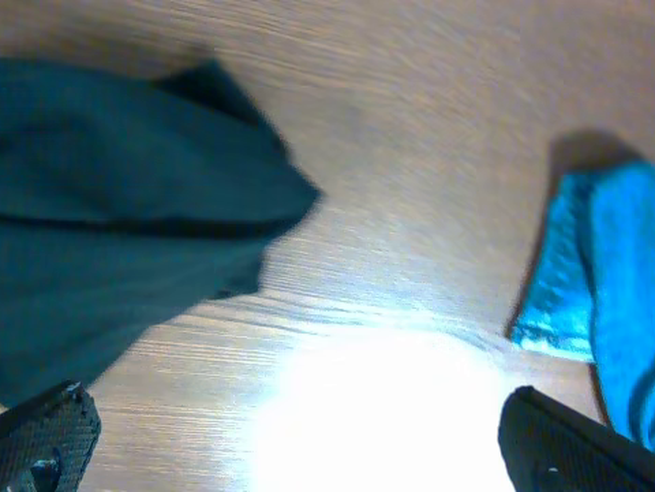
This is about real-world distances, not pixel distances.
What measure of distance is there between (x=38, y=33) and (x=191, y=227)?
161 mm

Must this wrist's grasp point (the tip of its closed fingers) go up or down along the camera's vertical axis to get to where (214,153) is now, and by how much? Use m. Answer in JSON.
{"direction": "up", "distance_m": 0.083}

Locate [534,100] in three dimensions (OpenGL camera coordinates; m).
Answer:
(0.156, 0.110, -0.345)

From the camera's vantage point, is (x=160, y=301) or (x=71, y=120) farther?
(x=160, y=301)

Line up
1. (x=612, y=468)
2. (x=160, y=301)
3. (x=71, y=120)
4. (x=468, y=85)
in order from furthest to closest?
(x=468, y=85), (x=160, y=301), (x=71, y=120), (x=612, y=468)

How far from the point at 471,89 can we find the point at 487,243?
11.7 centimetres

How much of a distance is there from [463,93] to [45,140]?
0.274 meters

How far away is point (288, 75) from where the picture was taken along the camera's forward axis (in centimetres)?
29.7

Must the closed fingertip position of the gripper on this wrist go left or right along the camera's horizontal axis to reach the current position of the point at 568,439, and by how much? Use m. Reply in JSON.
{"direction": "right", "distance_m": 0.047}

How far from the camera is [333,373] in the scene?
340mm

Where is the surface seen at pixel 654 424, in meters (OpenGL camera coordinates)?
(0.288, -0.158, -0.409)

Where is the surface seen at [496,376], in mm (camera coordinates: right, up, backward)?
(139, -108, -377)

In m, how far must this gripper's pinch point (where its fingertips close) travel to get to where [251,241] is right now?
0.157

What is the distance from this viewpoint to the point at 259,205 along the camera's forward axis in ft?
0.789

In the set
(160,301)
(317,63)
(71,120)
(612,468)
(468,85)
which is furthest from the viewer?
(468,85)

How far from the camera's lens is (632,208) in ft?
1.130

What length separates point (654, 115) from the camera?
374 mm

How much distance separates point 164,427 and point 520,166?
0.331 meters

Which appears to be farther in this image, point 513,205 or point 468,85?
point 513,205

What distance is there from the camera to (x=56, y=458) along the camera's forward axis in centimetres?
7.9

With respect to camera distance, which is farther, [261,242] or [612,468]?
[261,242]

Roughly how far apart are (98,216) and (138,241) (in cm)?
2.3

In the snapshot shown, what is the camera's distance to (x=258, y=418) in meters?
0.330

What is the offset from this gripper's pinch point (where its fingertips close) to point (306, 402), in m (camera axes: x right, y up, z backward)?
(-0.010, -0.085, -0.243)

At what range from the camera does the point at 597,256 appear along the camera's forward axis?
35.6 cm

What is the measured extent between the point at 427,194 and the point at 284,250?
115mm

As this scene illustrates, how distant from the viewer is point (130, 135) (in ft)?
0.699
